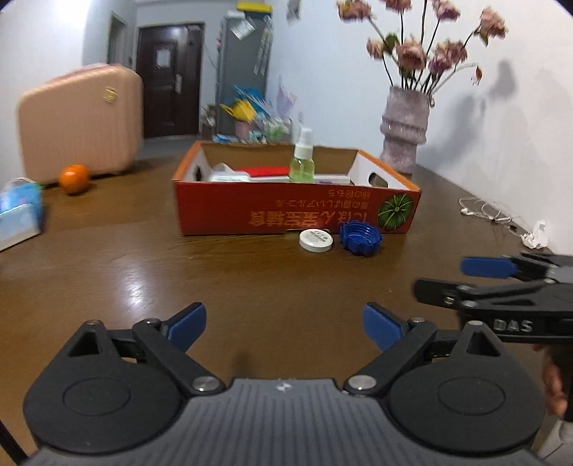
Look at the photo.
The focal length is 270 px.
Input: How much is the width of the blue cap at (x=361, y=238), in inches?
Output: 2.1 in
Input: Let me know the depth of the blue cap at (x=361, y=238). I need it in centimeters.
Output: 32.9 cm
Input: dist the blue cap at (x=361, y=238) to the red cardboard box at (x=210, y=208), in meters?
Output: 0.189 m
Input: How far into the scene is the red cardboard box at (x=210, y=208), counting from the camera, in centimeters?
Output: 30.6 cm
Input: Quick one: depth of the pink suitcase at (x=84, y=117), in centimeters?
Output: 39.3 cm
